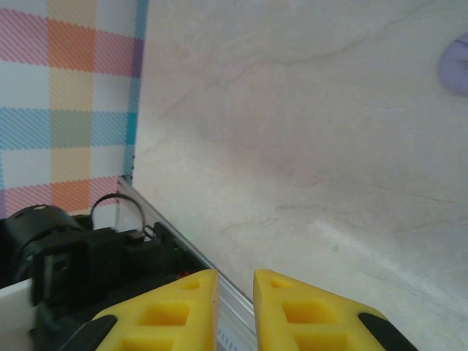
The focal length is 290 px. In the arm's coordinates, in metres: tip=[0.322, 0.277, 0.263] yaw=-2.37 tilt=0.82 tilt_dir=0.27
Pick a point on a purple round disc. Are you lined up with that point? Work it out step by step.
Purple round disc: pixel (454, 60)
Where the gripper would land if lowered vertically: (415, 191)
Error right in the picture ≈ 0.027 m
Error up in the picture ≈ 0.111 m
Picture right, in the arm's axes = (cos(yaw), sin(yaw)) = (cos(-2.37), sin(-2.37)) = (-0.717, -0.697)
Picture up, in the arm's axes = (-sin(yaw), cos(yaw)) = (0.697, -0.717)
Move = error right × picture right + error up × picture up = 0.027 × (-0.717, -0.697) + 0.111 × (0.697, -0.717) = (0.058, -0.098) m
New position = tip + move = (0.322, 0.277) + (0.058, -0.098) = (0.380, 0.179) m
Distance to move = √(0.058² + (-0.098)²) = 0.114 m
Lined up (within 0.02 m)? 0.114 ≥ 0.02, so no
